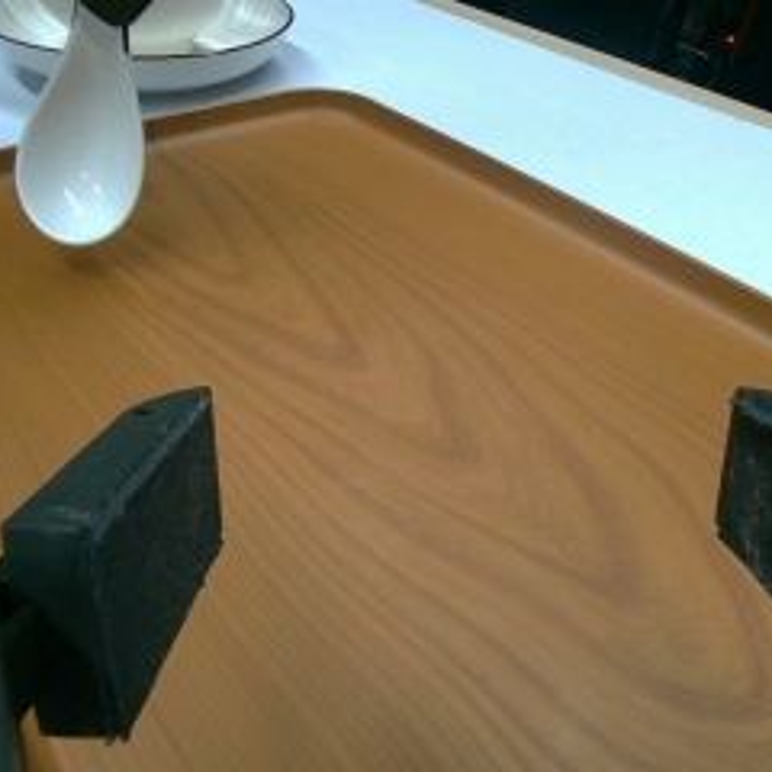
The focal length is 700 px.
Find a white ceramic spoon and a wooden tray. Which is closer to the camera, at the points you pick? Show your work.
White ceramic spoon: pixel (82, 152), depth ≈ 24.5 cm
Wooden tray: pixel (480, 606), depth ≈ 16.1 cm
Compare the depths: 16.1 < 24.5
Closer: wooden tray
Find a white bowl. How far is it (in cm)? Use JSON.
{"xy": [178, 65], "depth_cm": 36.3}
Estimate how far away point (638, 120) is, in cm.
41.8
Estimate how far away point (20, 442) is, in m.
0.190
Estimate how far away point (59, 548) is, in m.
0.063
